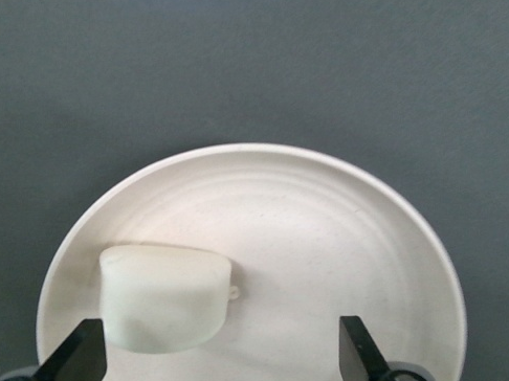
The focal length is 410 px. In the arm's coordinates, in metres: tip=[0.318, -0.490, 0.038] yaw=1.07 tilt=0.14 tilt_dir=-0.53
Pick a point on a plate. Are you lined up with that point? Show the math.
Plate: at (330, 239)
Where the gripper would land: (228, 301)
Error right in the image ≈ 0.050 m
Error up in the image ≈ 0.029 m
Image right, in the arm's axes = (cos(yaw), sin(yaw)) = (cos(1.07), sin(1.07)) = (0.480, 0.877)
Image up, in the arm's axes = (-sin(yaw), cos(yaw)) = (-0.877, 0.480)
Move = error right × image right + error up × image up = 0.050 × (0.480, 0.877) + 0.029 × (-0.877, 0.480) = (-0.001, 0.058) m
New position = tip + move = (0.318, -0.490) + (-0.001, 0.058) = (0.317, -0.432) m
Length of the move = √((-0.001)² + 0.058²) = 0.058 m
Lined up (within 0.02 m)? 0.058 ≥ 0.02, so no
